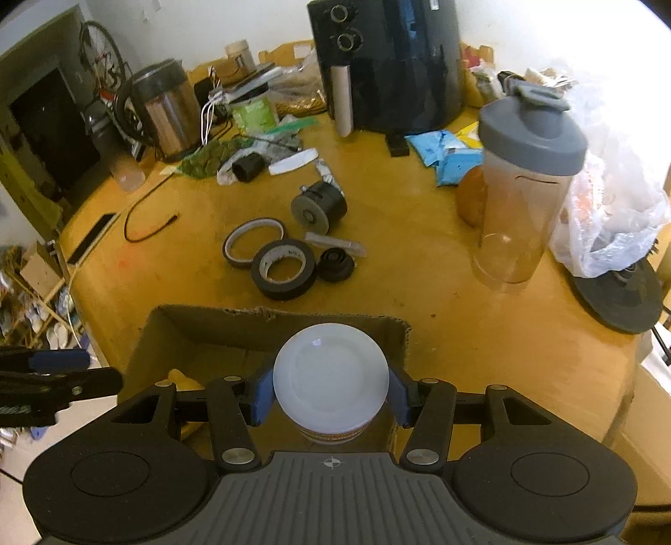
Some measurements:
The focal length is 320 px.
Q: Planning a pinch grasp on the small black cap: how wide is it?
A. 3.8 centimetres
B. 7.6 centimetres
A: A
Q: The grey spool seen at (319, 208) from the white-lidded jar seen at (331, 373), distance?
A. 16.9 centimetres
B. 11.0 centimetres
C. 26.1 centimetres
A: C
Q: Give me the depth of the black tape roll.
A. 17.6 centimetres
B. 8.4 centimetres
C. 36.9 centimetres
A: C
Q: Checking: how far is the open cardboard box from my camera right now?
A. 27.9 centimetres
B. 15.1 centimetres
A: A
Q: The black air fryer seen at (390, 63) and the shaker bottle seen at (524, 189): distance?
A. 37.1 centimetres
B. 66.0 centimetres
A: A
